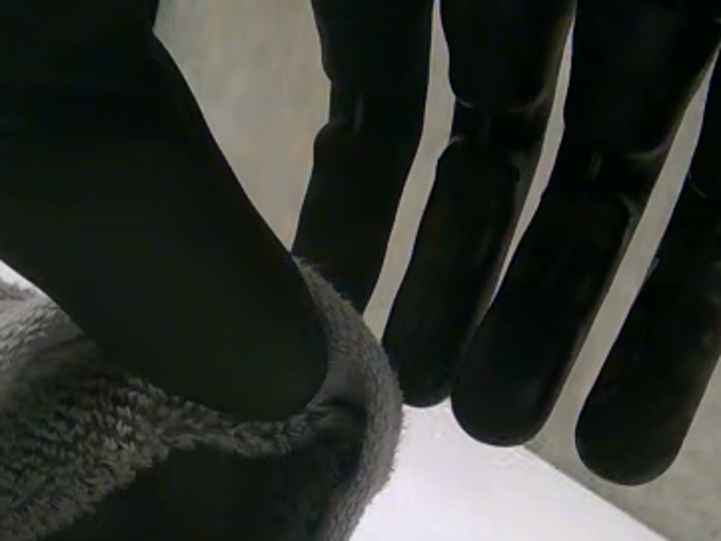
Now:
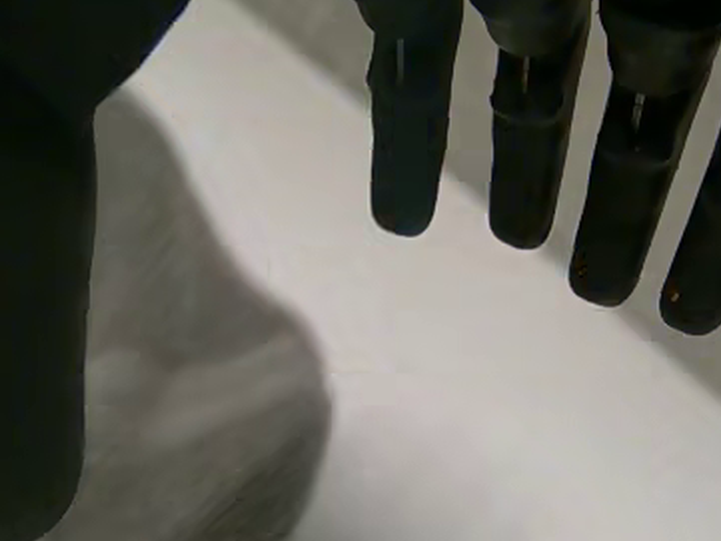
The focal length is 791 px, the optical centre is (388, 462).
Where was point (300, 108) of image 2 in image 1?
[527, 525]
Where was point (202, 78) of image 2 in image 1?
[447, 512]
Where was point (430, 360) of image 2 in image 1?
out of view
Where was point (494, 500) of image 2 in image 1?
out of view
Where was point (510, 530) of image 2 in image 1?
out of view
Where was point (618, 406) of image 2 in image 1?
out of view
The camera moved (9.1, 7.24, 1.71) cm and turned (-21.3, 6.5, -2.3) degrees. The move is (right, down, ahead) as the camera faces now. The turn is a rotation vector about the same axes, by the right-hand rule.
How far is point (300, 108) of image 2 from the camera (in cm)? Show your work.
Match in image 1: (527, 525)
Lens distortion: small
Without the rotation = (527, 525) rotated by (21.3, -6.5, 2.3) degrees = (442, 229)
Shift in x = 442 - 300 = 142 px
Pixels from centre = 442 - 388 = 54 px
Depth = (focal length * move right - pixels from centre * move ahead) / shift = (791 * 9.1 - 54 * 1.71) / 142 = (7198.1 - 92.34) / 142 = 7105.76 / 142 = 50.0 cm
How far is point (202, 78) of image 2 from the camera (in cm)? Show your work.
Match in image 1: (447, 512)
Lens distortion: small
Without the rotation = (447, 512) rotated by (21.3, -6.5, 2.3) degrees = (361, 210)
Shift in x = 361 - 202 = 159 px
Pixels from centre = 361 - 388 = -27 px
Depth = (focal length * move right - pixels from centre * move ahead) / shift = (791 * 9.1 - (-27) * 1.71) / 159 = (7198.1 - (-46.17)) / 159 = 7244.27 / 159 = 45.6 cm
